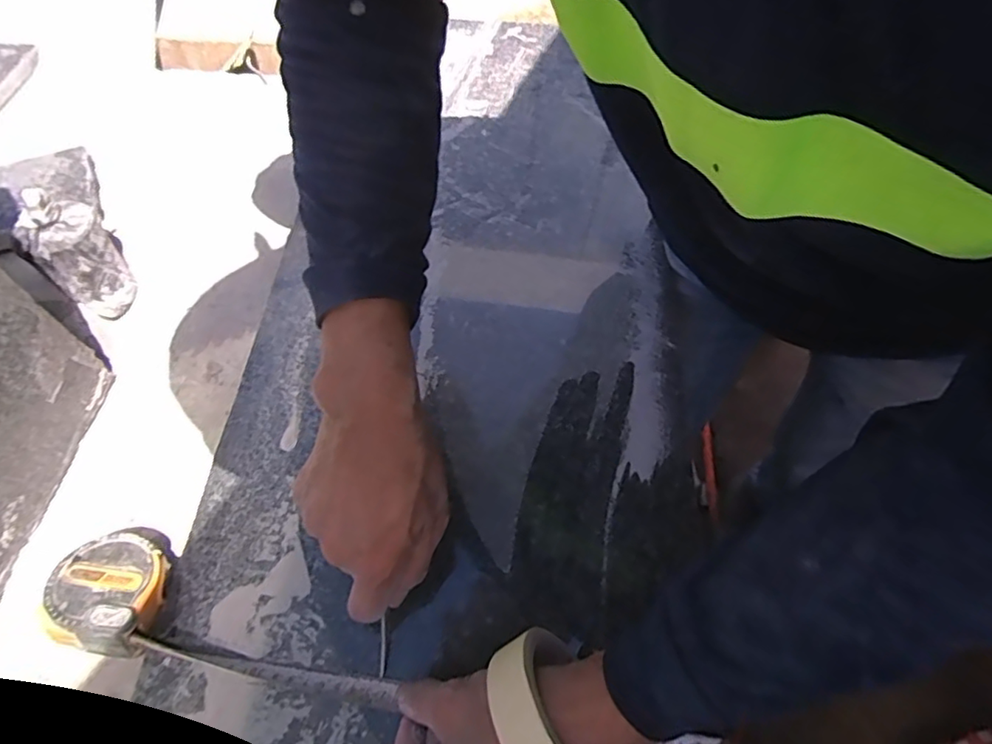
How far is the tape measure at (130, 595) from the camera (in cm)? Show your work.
Edges: (43, 616), (400, 684)
True size ≈ 23.3 cm
Size in pixels = √((400 − 43)² + (684 − 616)²) = 363 px
Focal length ≈ 570 px
Depth = focal length × true size ÷ size in pixels = 570 × 23.3 ÷ 363 = 36.6 cm
